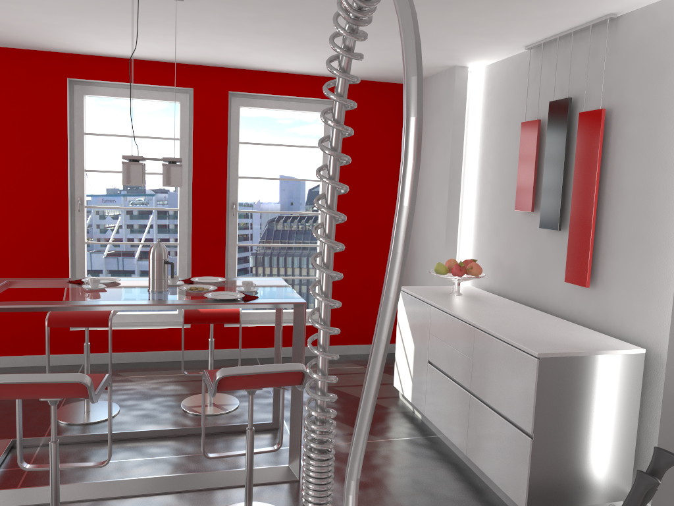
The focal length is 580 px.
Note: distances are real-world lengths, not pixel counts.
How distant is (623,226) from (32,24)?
12.7 feet

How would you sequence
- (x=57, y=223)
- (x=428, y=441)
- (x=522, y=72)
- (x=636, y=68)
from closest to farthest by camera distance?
1. (x=636, y=68)
2. (x=428, y=441)
3. (x=522, y=72)
4. (x=57, y=223)

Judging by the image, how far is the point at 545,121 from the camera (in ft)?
12.5

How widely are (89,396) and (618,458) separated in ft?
8.22

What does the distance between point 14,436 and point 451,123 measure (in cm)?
378

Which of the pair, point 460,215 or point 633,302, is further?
point 460,215

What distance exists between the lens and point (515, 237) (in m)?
4.15

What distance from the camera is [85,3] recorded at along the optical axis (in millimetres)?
3363

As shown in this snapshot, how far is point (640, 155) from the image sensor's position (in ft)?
9.91

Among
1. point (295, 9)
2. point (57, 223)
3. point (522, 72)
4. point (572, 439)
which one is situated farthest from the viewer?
point (57, 223)

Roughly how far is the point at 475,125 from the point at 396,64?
0.80 metres

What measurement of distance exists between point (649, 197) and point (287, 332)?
3.42 m

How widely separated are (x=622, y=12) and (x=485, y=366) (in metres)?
2.04

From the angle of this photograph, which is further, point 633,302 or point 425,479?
point 425,479

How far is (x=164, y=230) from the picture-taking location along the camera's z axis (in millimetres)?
5219

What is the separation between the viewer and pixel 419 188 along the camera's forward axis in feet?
17.3

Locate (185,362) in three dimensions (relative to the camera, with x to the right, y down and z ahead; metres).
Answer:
(-1.36, 0.98, 5.23)

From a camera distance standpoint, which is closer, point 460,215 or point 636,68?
point 636,68

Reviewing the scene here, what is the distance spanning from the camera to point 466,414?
3.39 meters

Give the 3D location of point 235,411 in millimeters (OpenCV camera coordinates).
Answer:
(-718, 1124, 4146)

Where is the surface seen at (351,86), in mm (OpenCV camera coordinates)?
(130, -1529, 5371)

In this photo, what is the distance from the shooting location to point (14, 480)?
309cm

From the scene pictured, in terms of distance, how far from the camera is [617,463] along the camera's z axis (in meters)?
2.92
